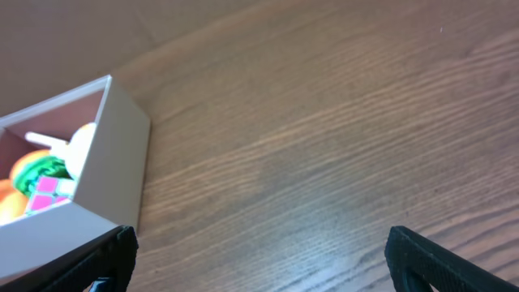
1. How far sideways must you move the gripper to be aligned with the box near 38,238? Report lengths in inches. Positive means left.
+8.4
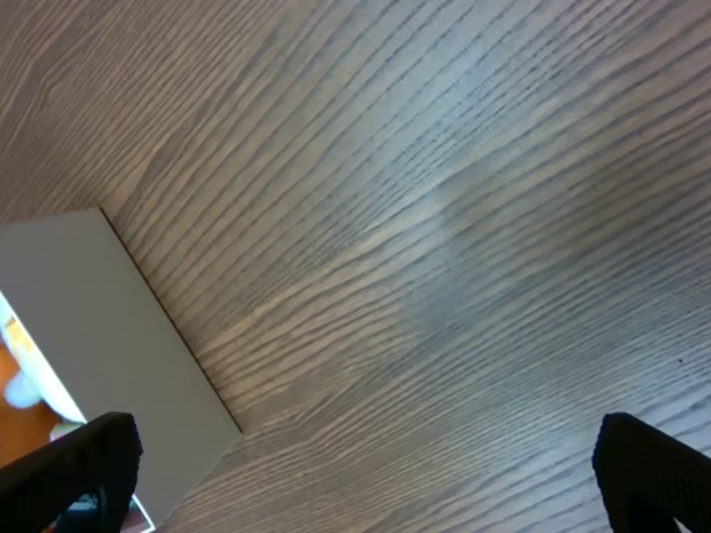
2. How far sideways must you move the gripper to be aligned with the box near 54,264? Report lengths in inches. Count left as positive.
+7.1
